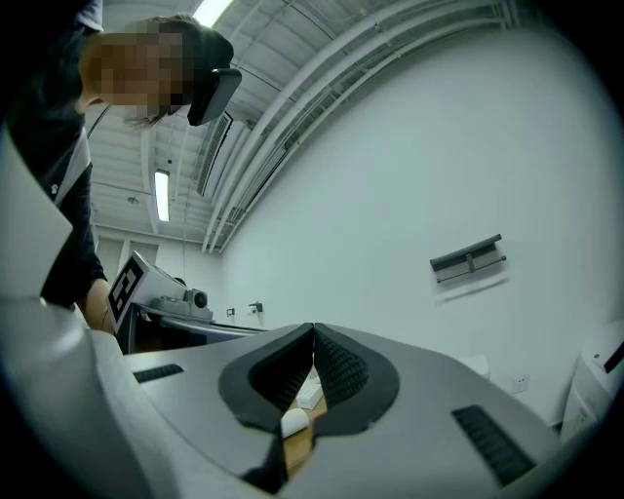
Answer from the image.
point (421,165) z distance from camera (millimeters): 589
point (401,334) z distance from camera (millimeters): 567
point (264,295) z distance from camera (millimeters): 1510
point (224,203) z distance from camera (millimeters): 2077
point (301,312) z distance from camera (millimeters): 1066
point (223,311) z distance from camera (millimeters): 2707
